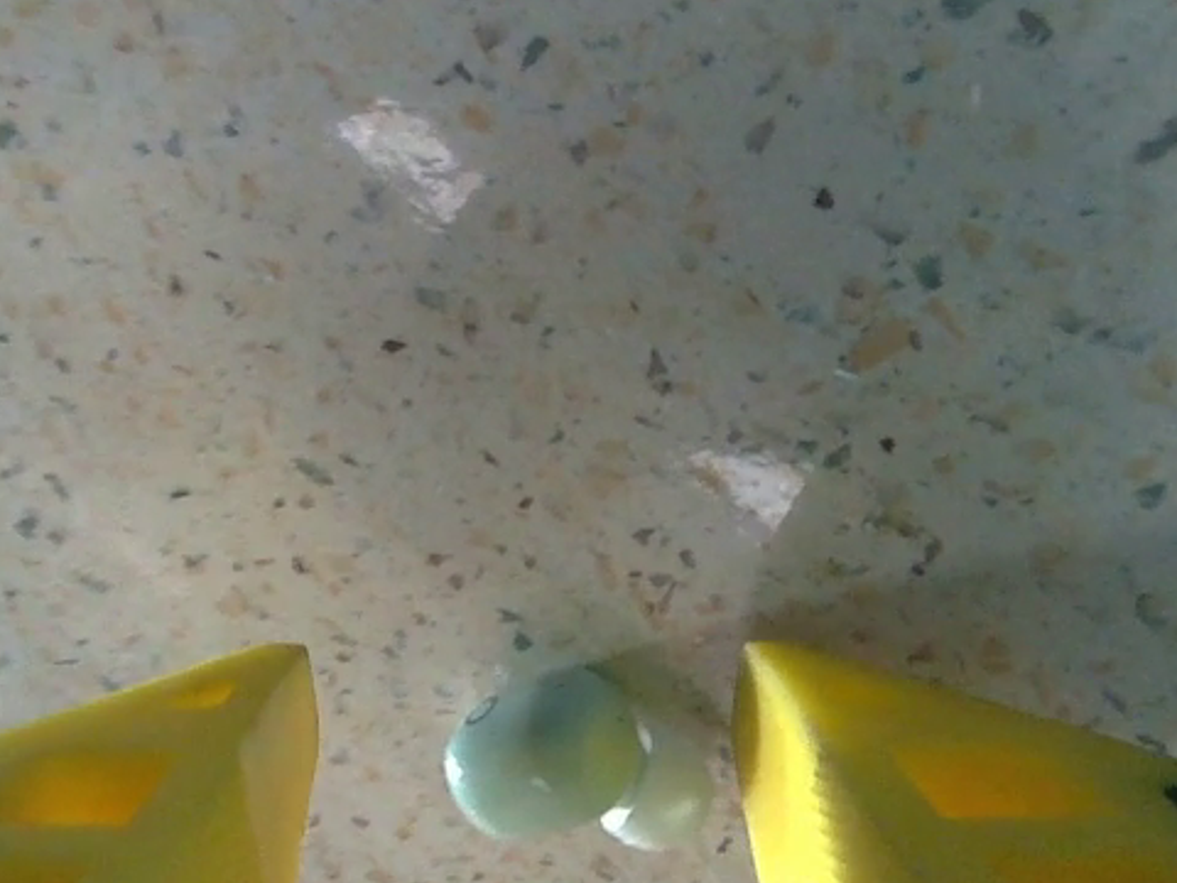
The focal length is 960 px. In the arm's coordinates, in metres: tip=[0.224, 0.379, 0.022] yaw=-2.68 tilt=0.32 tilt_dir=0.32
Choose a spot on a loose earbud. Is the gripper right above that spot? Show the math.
Loose earbud: pixel (560, 754)
Going straight down, the gripper lands at: (554, 619)
Error right in the picture ~ 0.004 m
Error up in the picture ~ -0.008 m
Picture right, in the arm's axes = (cos(yaw), sin(yaw)) = (cos(-2.68), sin(-2.68)) = (-0.895, -0.445)
Picture up, in the arm's axes = (-sin(yaw), cos(yaw)) = (0.445, -0.895)
Move = error right * picture right + error up * picture up = 0.004 * (-0.895, -0.445) + (-0.008) * (0.445, -0.895) = (-0.007, 0.005) m
Target = tip + move = (0.224, 0.379) + (-0.007, 0.005) = (0.217, 0.384) m
Distance to move = sqrt((-0.007)**2 + 0.005**2) = 0.009 m
Lined up (within 0.02 m)? 0.009 < 0.02, so yes
